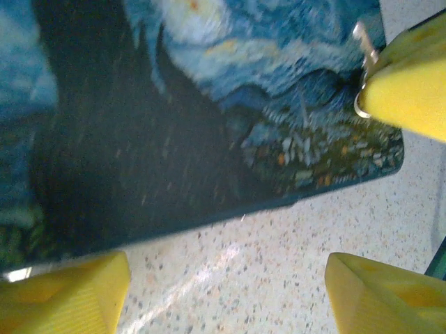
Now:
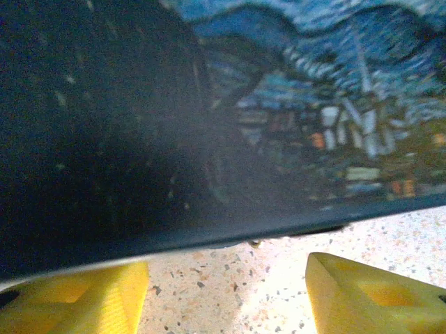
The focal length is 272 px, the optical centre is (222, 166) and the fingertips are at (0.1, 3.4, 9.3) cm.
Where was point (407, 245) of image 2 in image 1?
[327, 220]
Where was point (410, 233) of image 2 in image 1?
[330, 211]
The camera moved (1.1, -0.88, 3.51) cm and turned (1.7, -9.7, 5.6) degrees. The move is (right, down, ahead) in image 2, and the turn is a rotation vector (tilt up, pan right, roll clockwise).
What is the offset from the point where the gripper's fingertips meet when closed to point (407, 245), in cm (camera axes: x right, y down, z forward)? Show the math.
Same point in image 1: (327, 220)
Lens distortion: small, but the point shifts too little to triangulate reliably
Estimated depth: about 15.7 cm
Right of the camera = (x - centre x) * depth / focal length = (407 - 222) * 15.7 / 272 = 10.7 cm
Down from the camera = (y - centre y) * depth / focal length = (245 - 166) * 15.7 / 272 = 4.6 cm
From the fingertips = (right, down, depth) - fingertips = (10.7, 4.6, 15.7) - (0.1, 3.4, 9.3) = (10.6, 1.2, 6.4) cm
Would the fingertips close on that exact spot? no
